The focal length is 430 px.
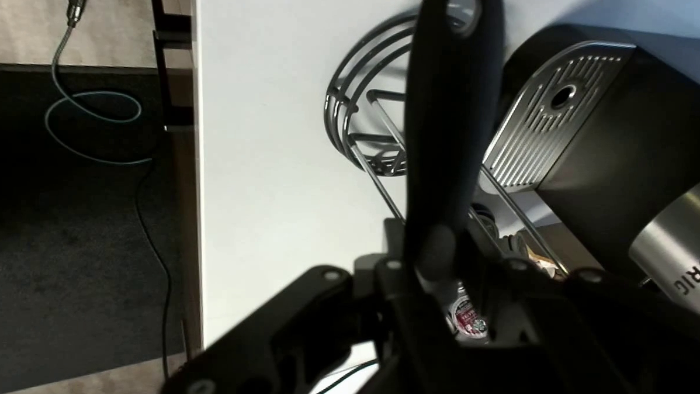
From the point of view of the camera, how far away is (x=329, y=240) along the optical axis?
1.789ft

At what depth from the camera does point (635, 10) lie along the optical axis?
1.502ft

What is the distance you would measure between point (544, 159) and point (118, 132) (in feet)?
3.866

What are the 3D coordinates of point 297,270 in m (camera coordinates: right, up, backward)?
(-0.070, -0.097, -0.566)

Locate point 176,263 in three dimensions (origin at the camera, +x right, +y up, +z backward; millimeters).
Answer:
(-704, -272, -1741)

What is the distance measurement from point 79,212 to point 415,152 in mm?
1554

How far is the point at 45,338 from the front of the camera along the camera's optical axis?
70.59 inches

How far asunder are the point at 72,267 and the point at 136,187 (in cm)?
45.2

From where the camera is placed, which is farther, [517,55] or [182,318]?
[182,318]

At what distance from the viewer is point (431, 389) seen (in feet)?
0.236

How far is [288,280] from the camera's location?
573 millimetres

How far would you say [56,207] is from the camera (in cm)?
136.3

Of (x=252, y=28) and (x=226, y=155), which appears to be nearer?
(x=252, y=28)

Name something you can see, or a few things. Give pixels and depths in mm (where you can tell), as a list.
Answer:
- wire stand (348,114)
- black spoon (450,118): 139 mm

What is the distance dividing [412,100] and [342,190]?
1.125ft

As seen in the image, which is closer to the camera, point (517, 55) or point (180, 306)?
point (517, 55)

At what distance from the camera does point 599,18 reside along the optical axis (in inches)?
17.59

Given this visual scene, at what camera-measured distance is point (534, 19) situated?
1.364ft
